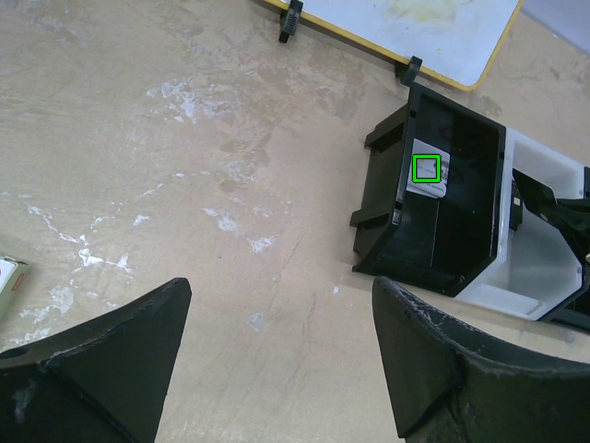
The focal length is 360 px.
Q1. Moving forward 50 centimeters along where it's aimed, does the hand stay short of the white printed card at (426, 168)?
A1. no

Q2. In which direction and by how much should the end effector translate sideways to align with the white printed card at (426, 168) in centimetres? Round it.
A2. right by 16 centimeters

